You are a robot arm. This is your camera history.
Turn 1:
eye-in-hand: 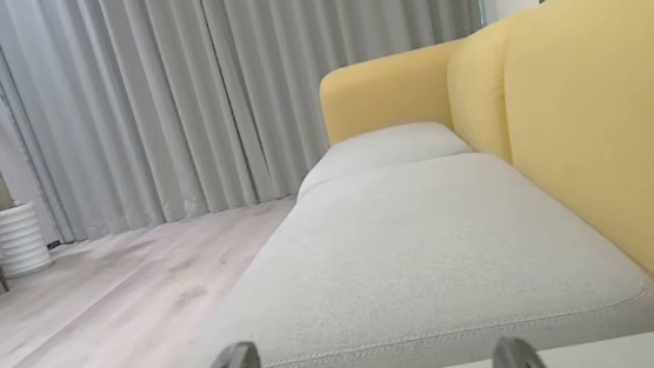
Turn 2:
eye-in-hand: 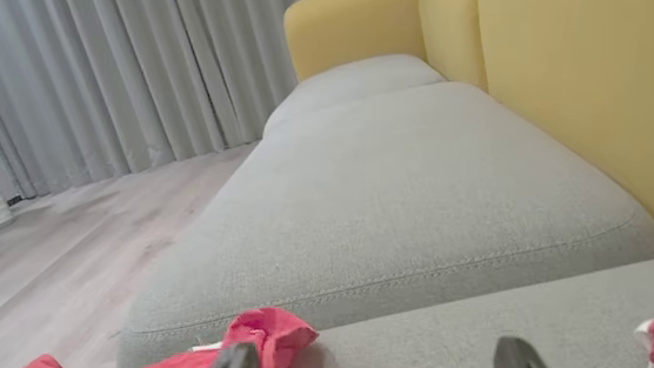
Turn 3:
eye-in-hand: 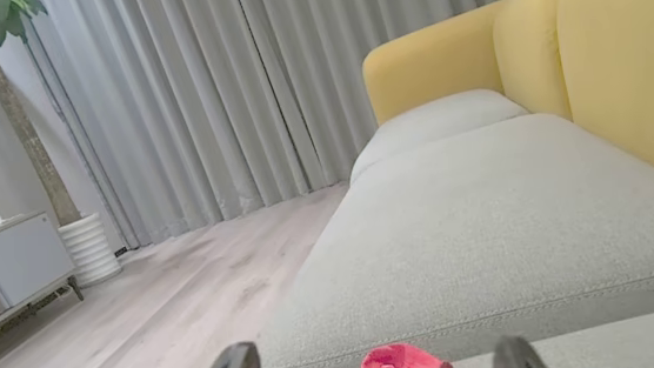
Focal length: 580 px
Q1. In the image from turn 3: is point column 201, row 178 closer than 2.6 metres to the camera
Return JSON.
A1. {"answer": false}

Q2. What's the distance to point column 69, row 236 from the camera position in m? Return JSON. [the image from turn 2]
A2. {"answer_m": 2.55}

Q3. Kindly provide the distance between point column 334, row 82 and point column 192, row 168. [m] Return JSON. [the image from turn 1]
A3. {"answer_m": 1.31}

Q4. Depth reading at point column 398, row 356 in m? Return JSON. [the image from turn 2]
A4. {"answer_m": 0.31}

